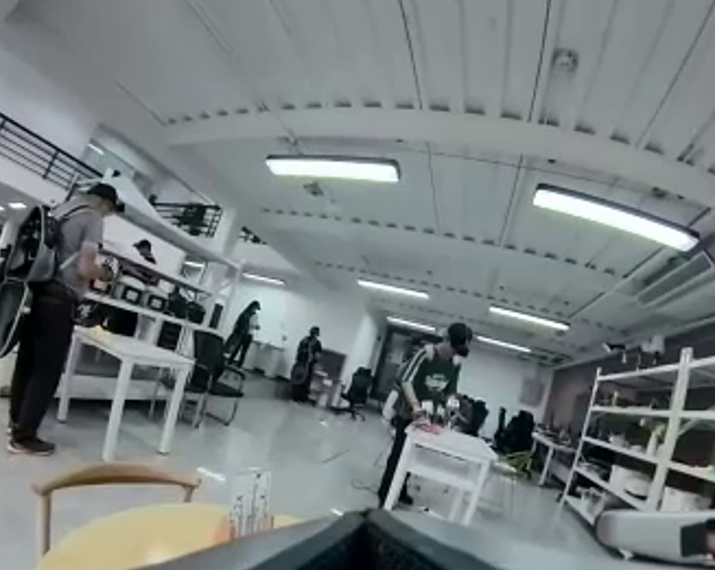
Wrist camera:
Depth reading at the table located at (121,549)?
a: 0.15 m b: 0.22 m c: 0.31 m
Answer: c
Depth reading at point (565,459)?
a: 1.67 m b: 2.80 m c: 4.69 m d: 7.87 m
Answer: c
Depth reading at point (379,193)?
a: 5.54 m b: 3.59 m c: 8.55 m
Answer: b
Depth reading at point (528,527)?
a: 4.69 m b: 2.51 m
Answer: b
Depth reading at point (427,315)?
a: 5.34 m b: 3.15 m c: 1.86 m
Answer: a
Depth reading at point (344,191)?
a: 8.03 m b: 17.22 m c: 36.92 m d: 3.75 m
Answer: d
